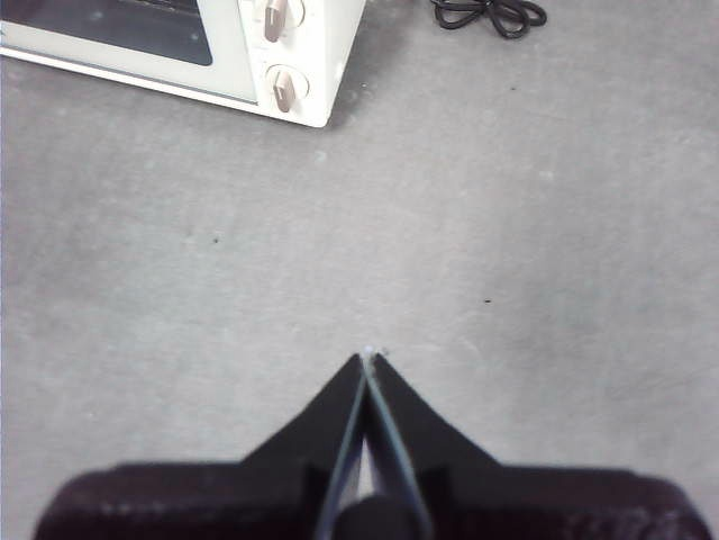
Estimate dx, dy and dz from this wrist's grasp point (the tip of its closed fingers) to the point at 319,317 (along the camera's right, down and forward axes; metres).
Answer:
(-0.042, 0.017, 0.300)

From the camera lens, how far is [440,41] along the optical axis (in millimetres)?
570

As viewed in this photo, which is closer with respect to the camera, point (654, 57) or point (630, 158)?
point (630, 158)

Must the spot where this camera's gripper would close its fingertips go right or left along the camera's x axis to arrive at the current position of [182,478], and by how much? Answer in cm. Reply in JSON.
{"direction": "left", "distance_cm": 2.0}

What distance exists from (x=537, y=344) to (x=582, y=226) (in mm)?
131

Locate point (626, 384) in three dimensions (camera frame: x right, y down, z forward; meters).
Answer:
(0.220, 0.099, 0.435)

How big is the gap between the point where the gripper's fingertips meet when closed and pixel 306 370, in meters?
0.29

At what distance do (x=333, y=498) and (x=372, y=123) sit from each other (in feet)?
1.56

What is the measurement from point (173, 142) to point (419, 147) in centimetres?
24.0

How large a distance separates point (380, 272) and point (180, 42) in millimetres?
254

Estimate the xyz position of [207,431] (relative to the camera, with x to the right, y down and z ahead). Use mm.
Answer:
(-124, 126, 391)

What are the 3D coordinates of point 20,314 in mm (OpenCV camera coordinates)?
(-282, 37, 412)

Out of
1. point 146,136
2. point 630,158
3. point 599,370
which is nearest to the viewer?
point 599,370

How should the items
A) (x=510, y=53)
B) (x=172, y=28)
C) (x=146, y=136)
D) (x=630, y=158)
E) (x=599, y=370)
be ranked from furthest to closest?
(x=510, y=53)
(x=630, y=158)
(x=146, y=136)
(x=599, y=370)
(x=172, y=28)

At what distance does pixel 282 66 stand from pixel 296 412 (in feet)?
0.91

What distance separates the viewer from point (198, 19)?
389mm

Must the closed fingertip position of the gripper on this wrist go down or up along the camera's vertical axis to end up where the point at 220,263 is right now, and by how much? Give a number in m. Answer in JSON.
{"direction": "up", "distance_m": 0.030}

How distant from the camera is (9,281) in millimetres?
422

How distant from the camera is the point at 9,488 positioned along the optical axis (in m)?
0.36

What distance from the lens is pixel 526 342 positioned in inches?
17.36

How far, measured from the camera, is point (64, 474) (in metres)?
0.37

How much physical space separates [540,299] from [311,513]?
1.402 feet

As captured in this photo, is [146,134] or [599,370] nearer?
[599,370]

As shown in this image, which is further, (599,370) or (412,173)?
(412,173)

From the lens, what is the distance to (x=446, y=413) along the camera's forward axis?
0.41 metres

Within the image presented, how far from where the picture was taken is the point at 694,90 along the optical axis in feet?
1.87

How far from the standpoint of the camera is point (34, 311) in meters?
0.41
